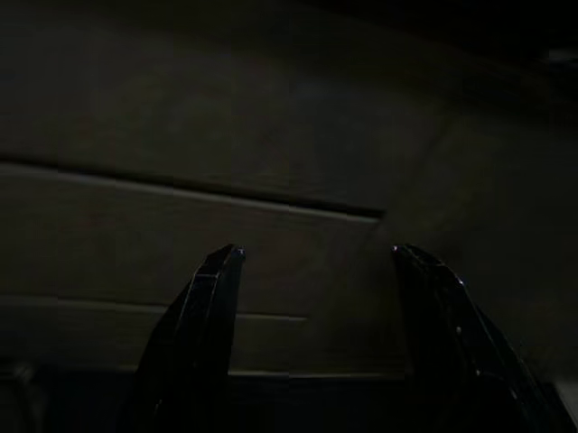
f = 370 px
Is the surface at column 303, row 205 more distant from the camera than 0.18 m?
yes

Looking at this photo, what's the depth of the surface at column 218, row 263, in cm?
9.3

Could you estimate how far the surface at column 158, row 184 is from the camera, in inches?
13.5

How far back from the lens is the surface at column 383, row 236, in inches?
17.0

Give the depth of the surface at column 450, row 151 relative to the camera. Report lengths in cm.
34.3

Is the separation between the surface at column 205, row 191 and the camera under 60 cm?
yes

